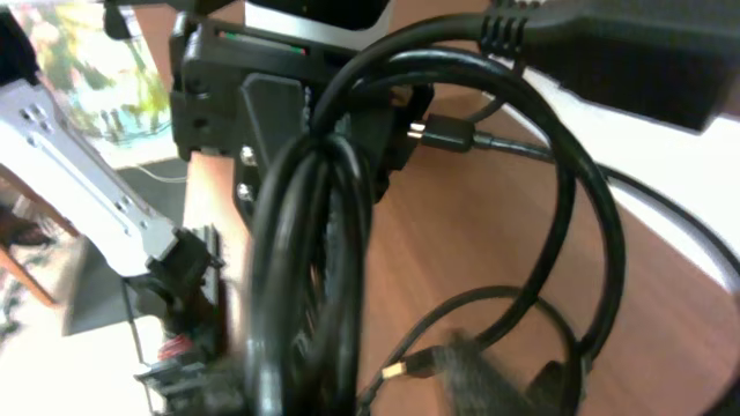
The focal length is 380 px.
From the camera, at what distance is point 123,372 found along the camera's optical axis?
1315mm

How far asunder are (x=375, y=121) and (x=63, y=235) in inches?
90.01

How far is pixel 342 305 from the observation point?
0.09 metres

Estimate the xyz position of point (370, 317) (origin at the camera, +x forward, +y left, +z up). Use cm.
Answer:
(53.9, -0.5, -15.7)

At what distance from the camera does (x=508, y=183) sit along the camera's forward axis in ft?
2.50

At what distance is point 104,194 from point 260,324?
0.38 metres

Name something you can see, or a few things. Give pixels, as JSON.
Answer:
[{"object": "gold-tipped plug", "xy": [398, 370]}]

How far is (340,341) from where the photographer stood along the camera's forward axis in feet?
0.28

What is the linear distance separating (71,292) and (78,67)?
4.204ft

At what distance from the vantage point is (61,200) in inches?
13.95

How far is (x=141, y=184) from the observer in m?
2.05

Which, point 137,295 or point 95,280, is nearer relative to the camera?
point 137,295

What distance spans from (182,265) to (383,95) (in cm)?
38.7

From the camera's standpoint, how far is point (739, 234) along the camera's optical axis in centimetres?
53.6

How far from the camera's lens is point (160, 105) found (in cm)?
233.2

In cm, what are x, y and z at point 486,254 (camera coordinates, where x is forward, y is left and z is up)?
(62.1, -19.7, -7.8)

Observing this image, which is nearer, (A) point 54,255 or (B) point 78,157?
(B) point 78,157

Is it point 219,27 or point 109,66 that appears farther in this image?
point 109,66
